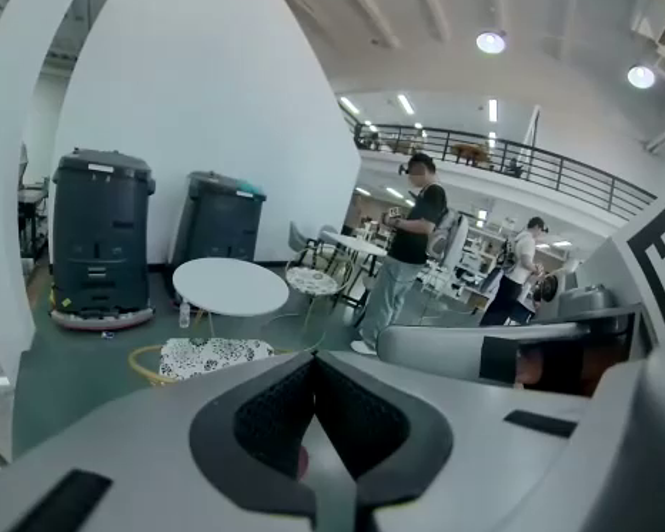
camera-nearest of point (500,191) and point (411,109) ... Point (500,191)
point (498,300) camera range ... 8.5 feet
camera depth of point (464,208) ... 15.9 feet
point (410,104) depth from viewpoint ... 17.2 feet
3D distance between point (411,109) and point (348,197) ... 14.2 feet
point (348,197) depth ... 12.3 feet
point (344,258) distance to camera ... 8.7 feet
